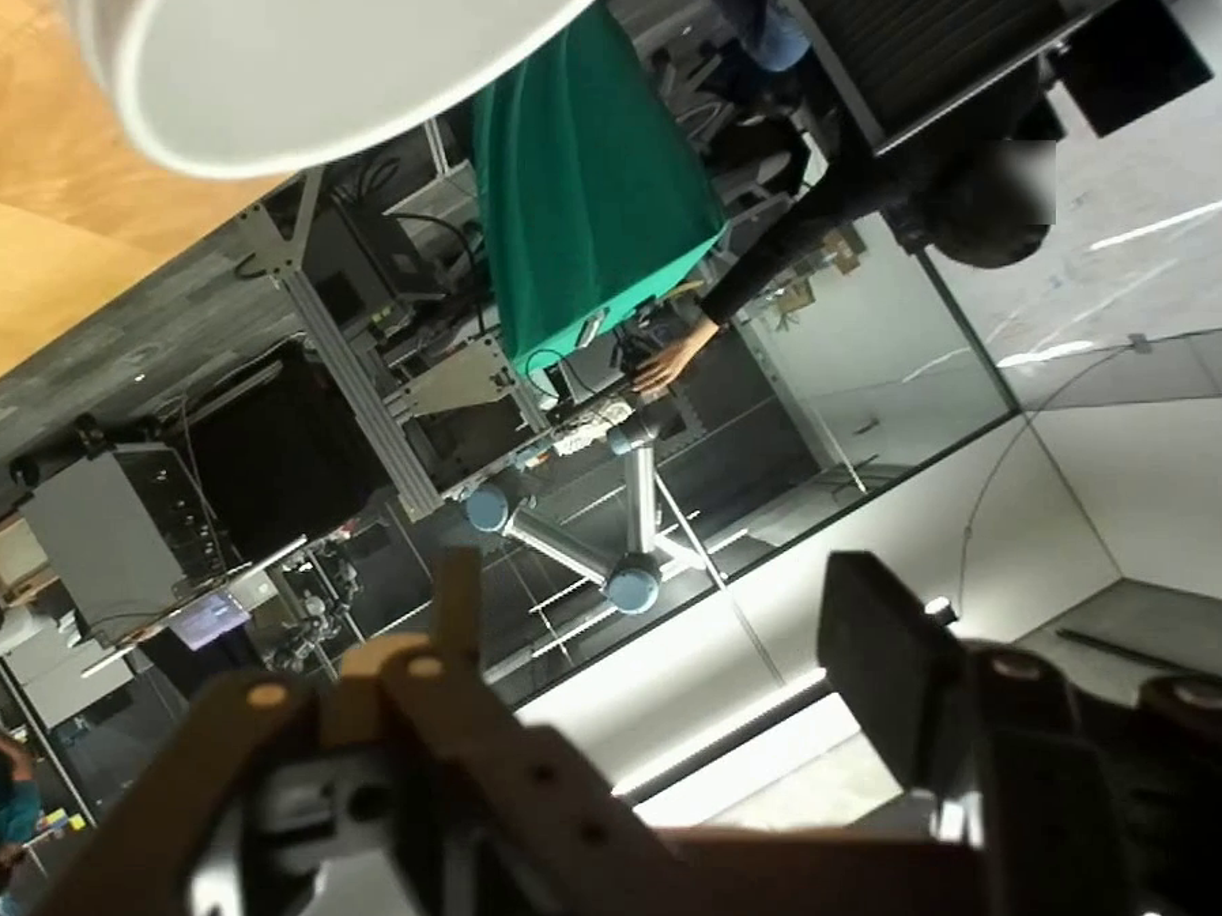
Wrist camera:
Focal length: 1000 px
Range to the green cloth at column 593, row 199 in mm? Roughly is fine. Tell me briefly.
Maybe 2212 millimeters.
